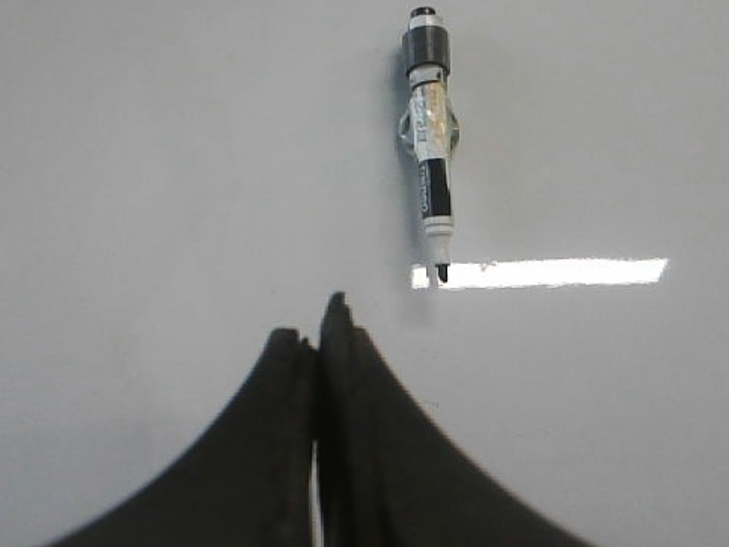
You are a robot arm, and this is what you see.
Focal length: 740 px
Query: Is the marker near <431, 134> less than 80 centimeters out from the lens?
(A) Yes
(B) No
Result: A
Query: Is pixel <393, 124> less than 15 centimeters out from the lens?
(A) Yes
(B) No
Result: B
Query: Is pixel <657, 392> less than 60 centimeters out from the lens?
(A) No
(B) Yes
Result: B
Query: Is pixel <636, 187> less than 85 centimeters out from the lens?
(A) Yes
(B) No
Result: A
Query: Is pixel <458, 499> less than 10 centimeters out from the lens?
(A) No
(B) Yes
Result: B
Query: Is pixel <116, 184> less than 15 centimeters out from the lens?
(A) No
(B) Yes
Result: A
